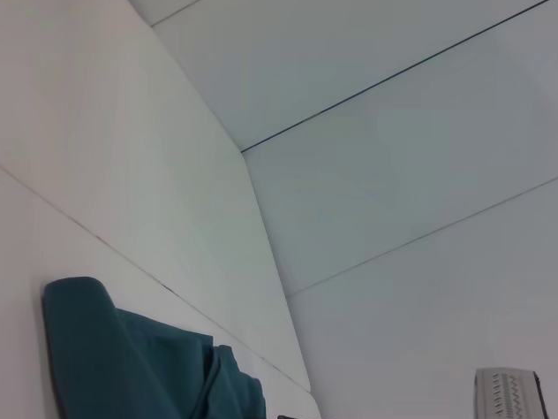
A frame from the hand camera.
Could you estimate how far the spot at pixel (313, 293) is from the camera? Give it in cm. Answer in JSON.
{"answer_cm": 101}
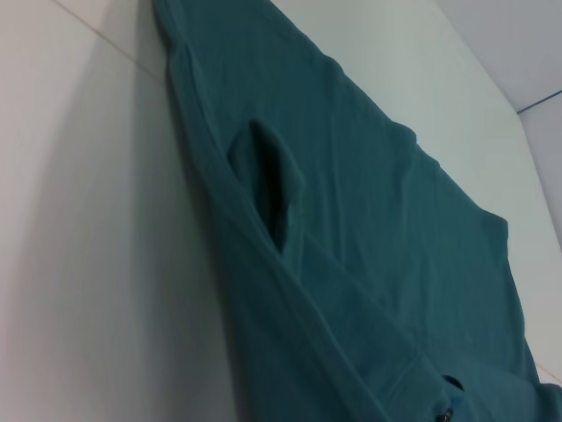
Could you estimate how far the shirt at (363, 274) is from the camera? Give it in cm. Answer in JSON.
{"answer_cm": 41}
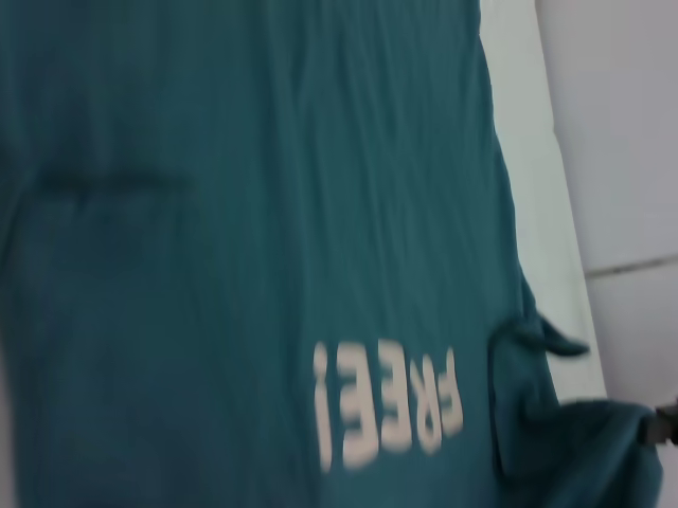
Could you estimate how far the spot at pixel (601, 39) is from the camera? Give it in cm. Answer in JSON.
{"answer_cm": 86}
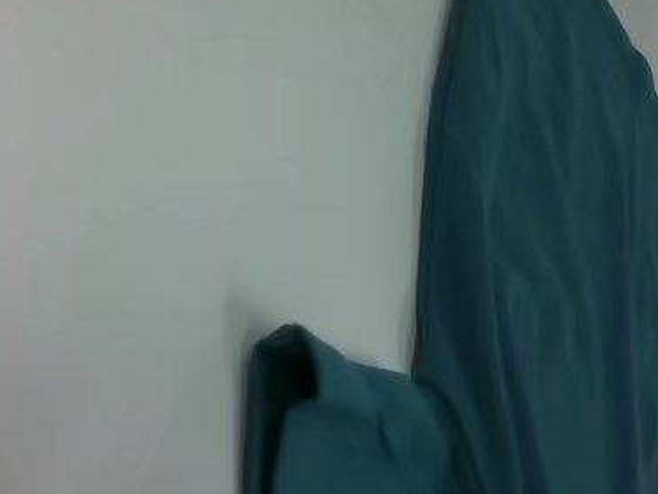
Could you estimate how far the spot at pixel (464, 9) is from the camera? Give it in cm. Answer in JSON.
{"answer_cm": 44}
